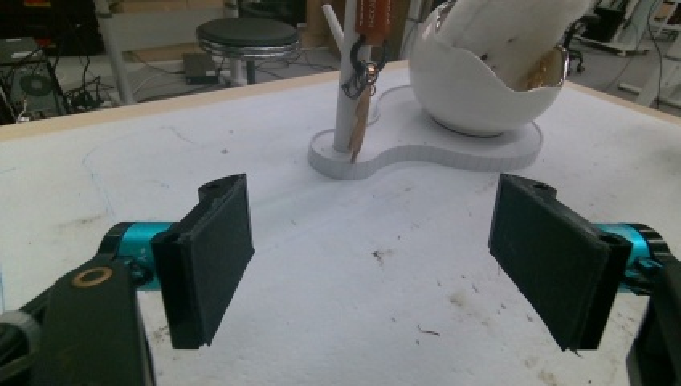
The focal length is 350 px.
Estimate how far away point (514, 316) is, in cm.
18.7
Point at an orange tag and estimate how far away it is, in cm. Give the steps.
Location: (371, 20)
Edge pixels: (355, 22), (389, 22)
Size in pixels = 389 - 355 = 34 px
Real size ≈ 2.1 cm
Depth = focal length × real size / size in pixels = 350 × 2.1 / 34 = 21.6 cm
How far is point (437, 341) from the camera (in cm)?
17.0
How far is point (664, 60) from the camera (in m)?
2.221
